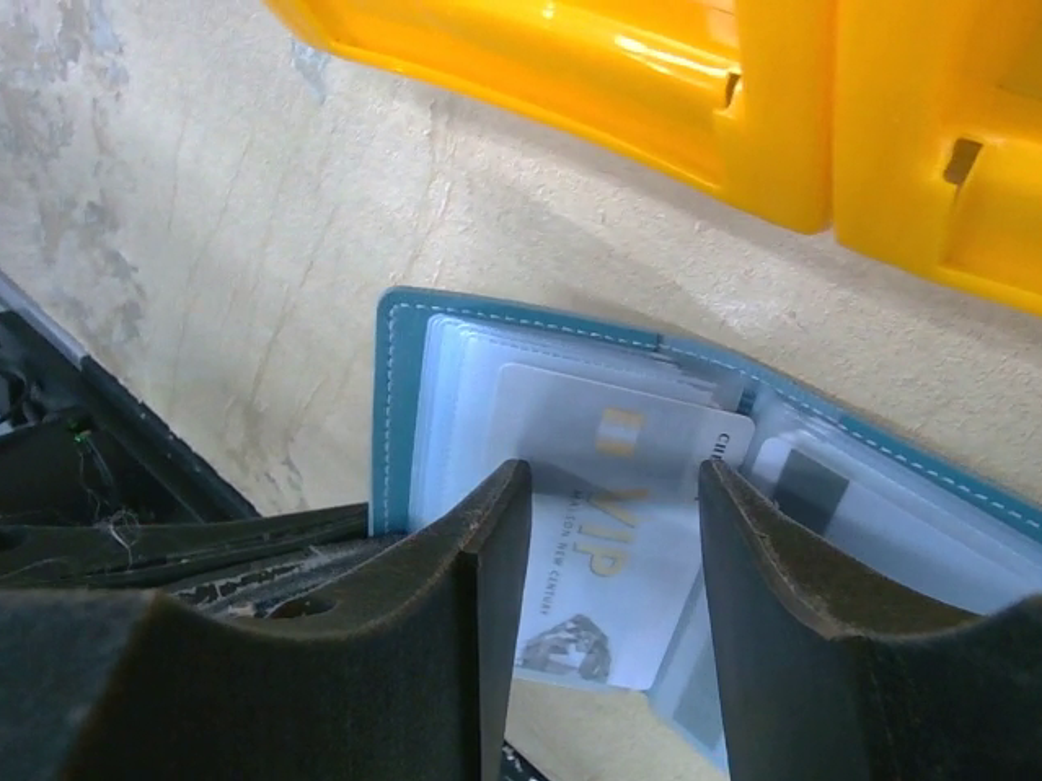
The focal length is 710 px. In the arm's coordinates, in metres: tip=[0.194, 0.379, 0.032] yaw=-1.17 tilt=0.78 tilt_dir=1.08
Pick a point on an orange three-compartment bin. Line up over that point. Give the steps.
Orange three-compartment bin: pixel (1037, 147)
Going straight down, the gripper lands at: (615, 473)
Gap right in the picture: about 0.069 m
Gap up in the picture: about 0.064 m
Picture right, in the arm's axes = (cos(yaw), sin(yaw)) = (cos(-1.17), sin(-1.17)) = (0.390, -0.921)
Picture up, in the arm's axes = (-sin(yaw), cos(yaw)) = (0.921, 0.390)
Move = gap right * picture right + gap up * picture up = 0.069 * (0.390, -0.921) + 0.064 * (0.921, 0.390) = (0.086, -0.039) m
New position = tip + move = (0.194, 0.379) + (0.086, -0.039) = (0.280, 0.340) m
Length of the move = sqrt(0.086^2 + (-0.039)^2) = 0.094 m
Lined up already (within 0.02 m)? 0.094 >= 0.02, so no
